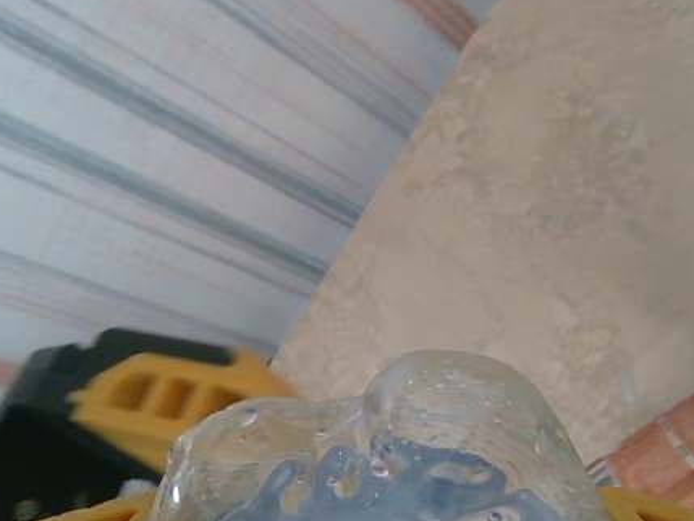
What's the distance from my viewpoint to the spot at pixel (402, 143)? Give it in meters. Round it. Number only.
0.69
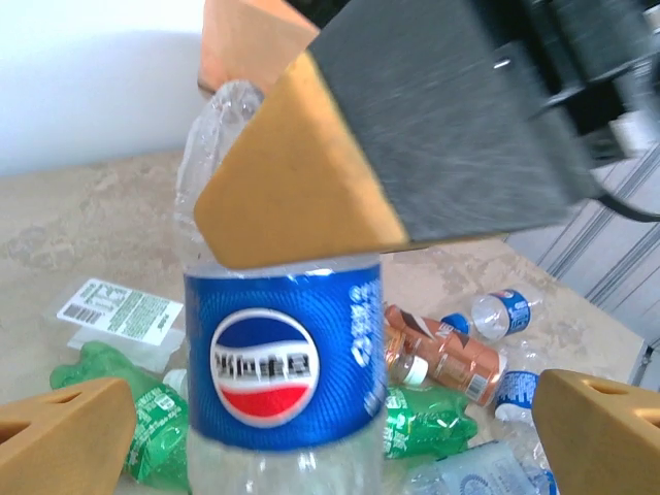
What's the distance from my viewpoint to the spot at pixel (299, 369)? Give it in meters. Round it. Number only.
0.09
